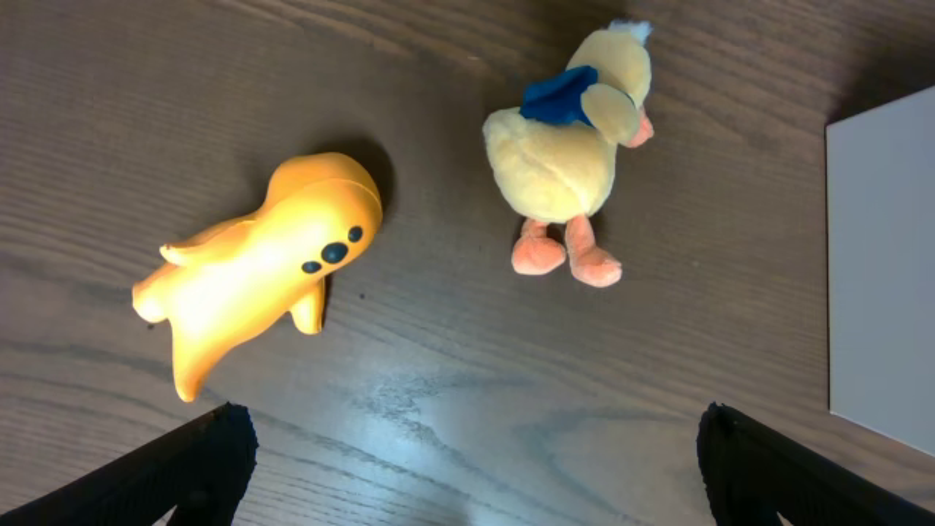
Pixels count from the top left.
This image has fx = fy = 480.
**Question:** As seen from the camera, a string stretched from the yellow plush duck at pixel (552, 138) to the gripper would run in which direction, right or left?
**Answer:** left

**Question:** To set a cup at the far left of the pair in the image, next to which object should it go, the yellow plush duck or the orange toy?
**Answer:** the orange toy

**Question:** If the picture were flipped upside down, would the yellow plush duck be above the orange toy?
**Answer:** no

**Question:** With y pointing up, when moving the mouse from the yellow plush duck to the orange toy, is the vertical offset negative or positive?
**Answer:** negative

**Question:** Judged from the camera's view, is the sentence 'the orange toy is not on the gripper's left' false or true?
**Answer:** false

